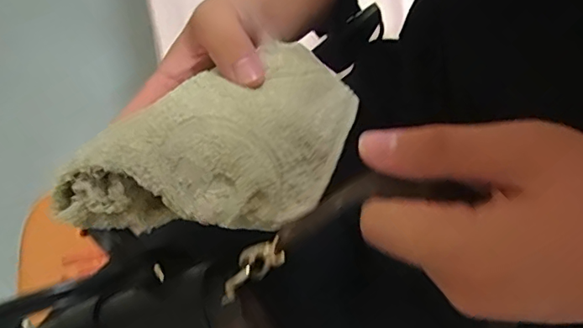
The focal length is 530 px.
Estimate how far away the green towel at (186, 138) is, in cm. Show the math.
Edge pixels: (64, 221), (336, 74)
Physical size ≈ 15.4 cm
Size in pixels = √((336 - 64)² + (221 - 74)²) = 309 px
Distance = focal length · physical size / size in pixels = 530 · 15.4 / 309 = 26.4 cm
